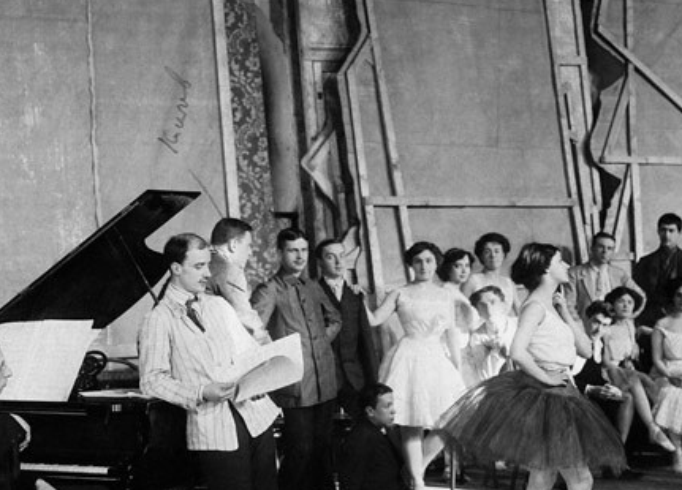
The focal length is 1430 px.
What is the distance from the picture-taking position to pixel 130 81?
887 cm

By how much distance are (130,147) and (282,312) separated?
2167 mm

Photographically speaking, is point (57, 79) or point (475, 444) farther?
point (57, 79)

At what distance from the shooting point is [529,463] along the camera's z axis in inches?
212

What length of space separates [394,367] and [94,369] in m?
2.34

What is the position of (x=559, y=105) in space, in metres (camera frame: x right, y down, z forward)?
(1.61, -1.03, 10.56)

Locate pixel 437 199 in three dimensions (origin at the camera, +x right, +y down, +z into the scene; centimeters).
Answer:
(67, -31, 988)

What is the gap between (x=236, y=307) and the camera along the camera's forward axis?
6271 millimetres

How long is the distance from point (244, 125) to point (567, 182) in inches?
102

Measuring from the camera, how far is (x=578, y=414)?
5.49 meters

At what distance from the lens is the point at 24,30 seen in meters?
8.61

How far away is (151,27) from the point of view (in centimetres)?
900

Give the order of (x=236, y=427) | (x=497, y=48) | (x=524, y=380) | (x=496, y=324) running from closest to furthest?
1. (x=236, y=427)
2. (x=524, y=380)
3. (x=496, y=324)
4. (x=497, y=48)

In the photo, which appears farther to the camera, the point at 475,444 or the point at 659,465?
the point at 659,465

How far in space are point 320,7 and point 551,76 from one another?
1.89 m

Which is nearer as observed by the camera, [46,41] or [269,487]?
[269,487]

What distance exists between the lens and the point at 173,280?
15.9ft

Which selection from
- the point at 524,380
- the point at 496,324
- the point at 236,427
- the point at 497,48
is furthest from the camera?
the point at 497,48

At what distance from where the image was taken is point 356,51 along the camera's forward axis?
32.0 ft

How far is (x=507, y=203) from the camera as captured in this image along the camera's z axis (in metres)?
10.2

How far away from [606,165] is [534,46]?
41.2 inches

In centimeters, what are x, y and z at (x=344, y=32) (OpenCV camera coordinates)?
(2, -147, 994)

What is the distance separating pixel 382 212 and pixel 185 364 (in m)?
5.01
